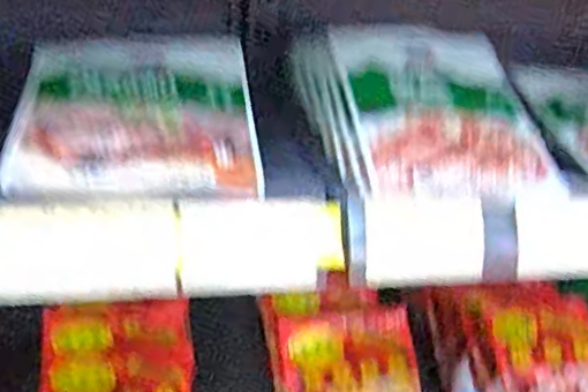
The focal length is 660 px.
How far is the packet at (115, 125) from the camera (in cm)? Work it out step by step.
Edges: (0, 167), (263, 169)
Physical size ≈ 15.6 cm
Size in pixels = √((263 - 0)² + (169 - 167)²) = 263 px
Distance from the camera = focal length · physical size / size in pixels = 660 · 15.6 / 263 = 39.1 cm
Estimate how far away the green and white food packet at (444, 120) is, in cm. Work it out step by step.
Edges: (294, 41), (566, 191)
Physical size ≈ 20.9 cm
Size in pixels = √((566 - 294)² + (191 - 41)²) = 311 px
Distance from the camera = focal length · physical size / size in pixels = 660 · 20.9 / 311 = 44.4 cm
